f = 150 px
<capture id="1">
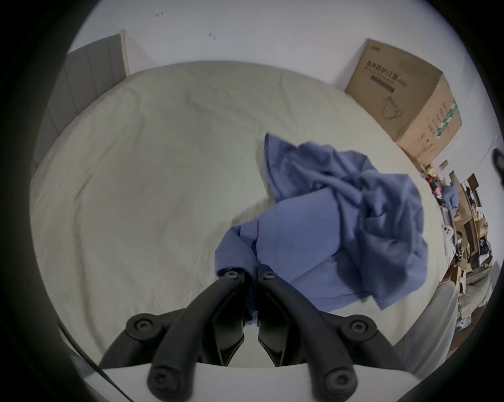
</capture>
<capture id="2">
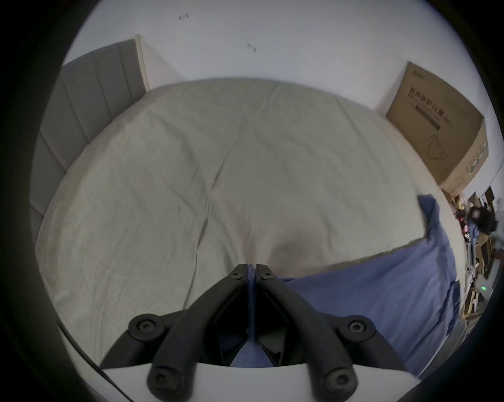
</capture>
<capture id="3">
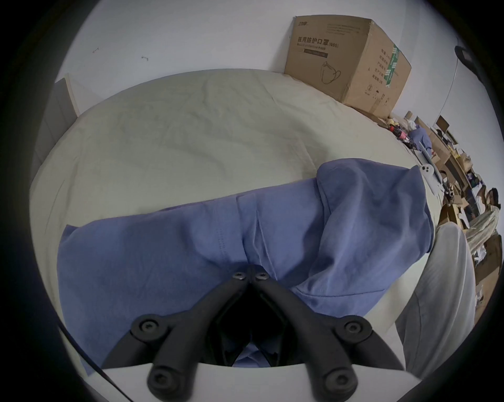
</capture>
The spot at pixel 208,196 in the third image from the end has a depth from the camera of 16 cm.
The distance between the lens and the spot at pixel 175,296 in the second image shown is 12 cm.
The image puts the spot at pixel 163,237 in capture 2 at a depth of 15 cm.
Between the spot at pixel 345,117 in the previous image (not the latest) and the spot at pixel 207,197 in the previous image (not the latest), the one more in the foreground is the spot at pixel 207,197 in the previous image (not the latest).
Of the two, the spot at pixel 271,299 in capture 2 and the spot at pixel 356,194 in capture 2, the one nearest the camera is the spot at pixel 271,299 in capture 2.
